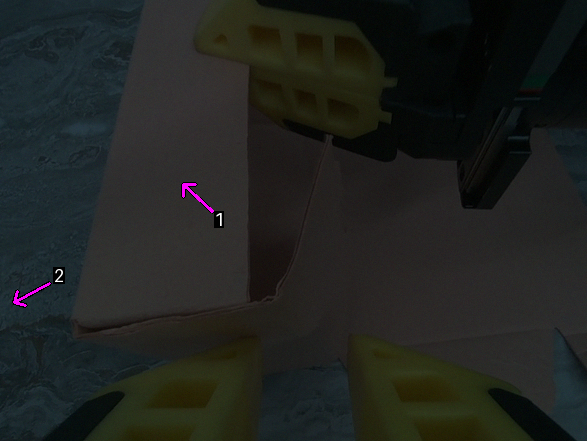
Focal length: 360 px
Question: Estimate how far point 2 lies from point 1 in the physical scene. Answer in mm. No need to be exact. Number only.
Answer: 171

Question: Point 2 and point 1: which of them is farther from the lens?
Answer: point 2

